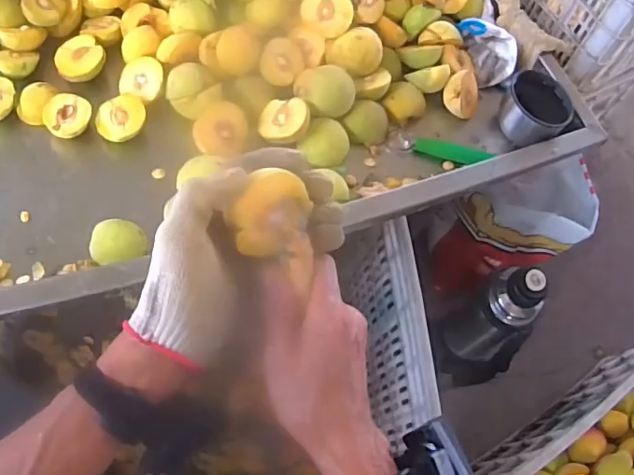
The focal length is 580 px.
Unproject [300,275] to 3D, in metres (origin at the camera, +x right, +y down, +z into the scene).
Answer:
(-0.011, 0.025, 0.375)

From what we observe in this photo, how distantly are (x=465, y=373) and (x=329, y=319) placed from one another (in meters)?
0.721

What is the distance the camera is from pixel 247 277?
383mm

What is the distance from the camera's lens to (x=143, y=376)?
340 mm

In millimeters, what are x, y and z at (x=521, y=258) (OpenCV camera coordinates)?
(367, 48, 991)

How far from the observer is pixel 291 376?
35.3 cm

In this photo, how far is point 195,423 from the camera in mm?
362

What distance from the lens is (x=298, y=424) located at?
13.96 inches

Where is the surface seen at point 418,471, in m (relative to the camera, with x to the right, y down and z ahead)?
(0.072, 0.166, 0.376)

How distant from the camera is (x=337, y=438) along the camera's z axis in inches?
14.13

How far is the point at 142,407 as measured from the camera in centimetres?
34.6

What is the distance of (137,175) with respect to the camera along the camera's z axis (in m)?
0.620

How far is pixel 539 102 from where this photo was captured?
814mm
